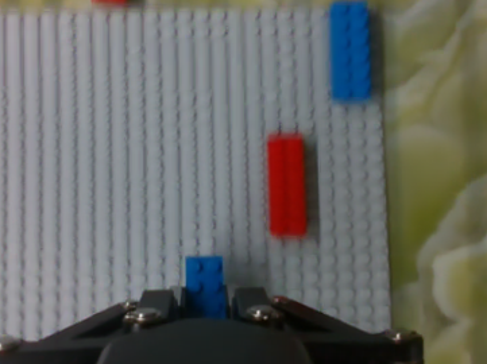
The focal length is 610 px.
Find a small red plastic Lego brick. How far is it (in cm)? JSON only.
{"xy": [285, 146], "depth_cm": 27.6}
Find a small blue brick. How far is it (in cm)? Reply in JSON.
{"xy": [348, 12], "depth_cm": 28.1}
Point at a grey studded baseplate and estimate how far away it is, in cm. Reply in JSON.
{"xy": [24, 150], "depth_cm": 28.3}
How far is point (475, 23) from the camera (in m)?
0.29
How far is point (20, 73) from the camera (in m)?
0.28
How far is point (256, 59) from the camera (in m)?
0.29
